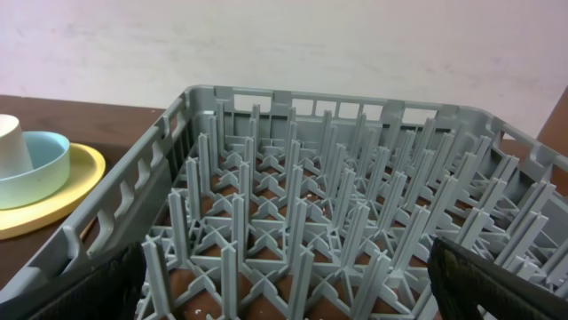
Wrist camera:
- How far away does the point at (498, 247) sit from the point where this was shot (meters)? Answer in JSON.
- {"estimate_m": 0.324}
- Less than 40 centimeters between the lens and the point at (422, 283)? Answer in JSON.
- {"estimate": true}
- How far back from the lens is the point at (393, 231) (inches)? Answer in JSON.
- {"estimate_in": 13.2}
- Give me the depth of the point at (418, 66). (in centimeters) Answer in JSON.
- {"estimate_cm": 54.6}
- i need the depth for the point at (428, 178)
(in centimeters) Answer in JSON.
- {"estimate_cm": 44.1}
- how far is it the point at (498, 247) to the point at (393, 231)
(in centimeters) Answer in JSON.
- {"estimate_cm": 11.8}
